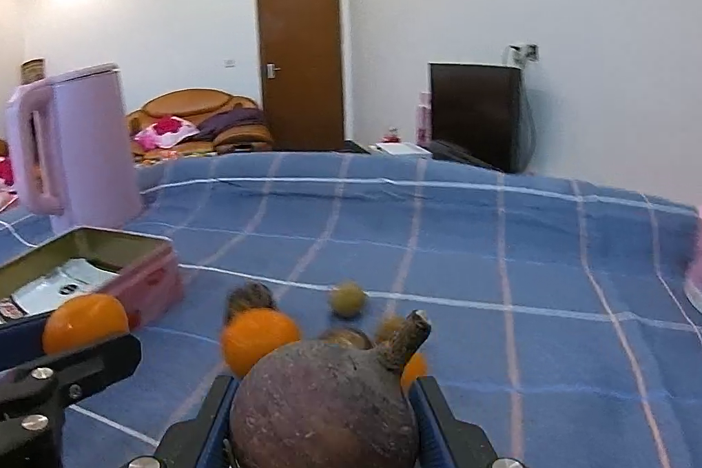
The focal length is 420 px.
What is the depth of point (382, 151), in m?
2.264
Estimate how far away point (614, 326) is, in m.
0.261
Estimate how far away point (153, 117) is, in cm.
353.1
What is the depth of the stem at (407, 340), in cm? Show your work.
Physical size ≈ 1.5 cm
Edges: (382, 365), (428, 321)
Size in the image = √((428 − 382)² + (365 − 321)²) = 64 px
Distance from the camera = focal length × physical size / size in the image = 420 × 1.5 / 64 = 9.8 cm
